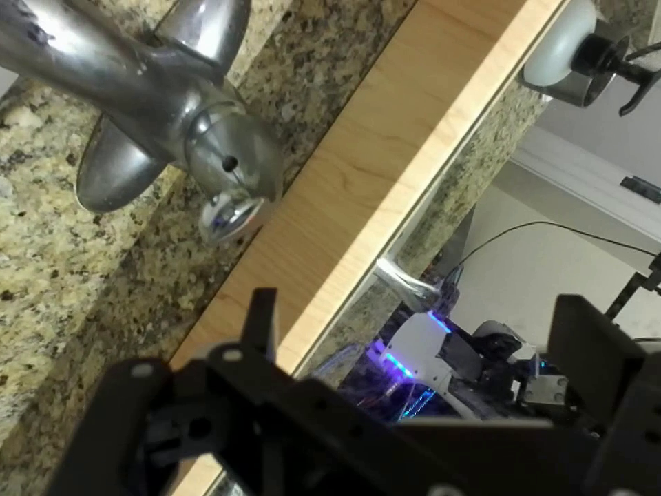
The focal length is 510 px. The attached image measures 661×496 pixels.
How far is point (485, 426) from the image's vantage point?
97 millimetres

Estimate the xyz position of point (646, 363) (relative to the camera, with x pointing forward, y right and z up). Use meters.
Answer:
(0.117, 0.073, -0.027)

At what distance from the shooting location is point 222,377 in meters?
0.106

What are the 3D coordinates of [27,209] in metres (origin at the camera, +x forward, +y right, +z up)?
(0.281, -0.169, 0.021)

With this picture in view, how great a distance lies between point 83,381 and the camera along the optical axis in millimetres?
347

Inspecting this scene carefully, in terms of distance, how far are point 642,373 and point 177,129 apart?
0.678 feet

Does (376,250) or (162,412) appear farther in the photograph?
(376,250)

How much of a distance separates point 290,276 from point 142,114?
11.7 centimetres

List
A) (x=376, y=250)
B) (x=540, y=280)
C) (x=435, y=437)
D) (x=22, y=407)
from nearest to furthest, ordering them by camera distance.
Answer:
(x=435, y=437) → (x=376, y=250) → (x=22, y=407) → (x=540, y=280)

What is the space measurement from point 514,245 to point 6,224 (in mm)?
1935

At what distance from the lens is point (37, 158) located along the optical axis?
0.878ft

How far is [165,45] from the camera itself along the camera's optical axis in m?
0.253

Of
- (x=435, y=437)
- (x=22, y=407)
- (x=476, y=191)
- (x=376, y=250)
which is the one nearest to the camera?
(x=435, y=437)

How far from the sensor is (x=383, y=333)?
117.0 cm

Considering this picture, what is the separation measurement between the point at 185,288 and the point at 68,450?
24.3cm

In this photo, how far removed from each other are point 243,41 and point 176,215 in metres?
0.119

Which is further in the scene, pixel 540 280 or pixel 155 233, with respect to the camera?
pixel 540 280

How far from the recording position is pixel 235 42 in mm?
287

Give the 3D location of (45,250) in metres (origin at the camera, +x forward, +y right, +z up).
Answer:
(0.303, -0.172, -0.001)

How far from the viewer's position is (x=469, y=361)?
1162 mm

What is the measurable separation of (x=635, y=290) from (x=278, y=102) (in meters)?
1.191

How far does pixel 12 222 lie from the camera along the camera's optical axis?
0.278 meters
